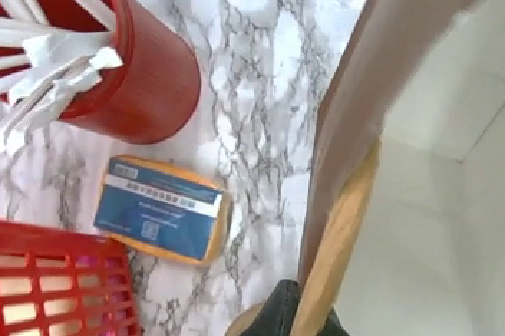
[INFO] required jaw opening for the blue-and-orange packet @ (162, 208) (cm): 7.6
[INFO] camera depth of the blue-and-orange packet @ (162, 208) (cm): 46.3
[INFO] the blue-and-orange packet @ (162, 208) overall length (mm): 113
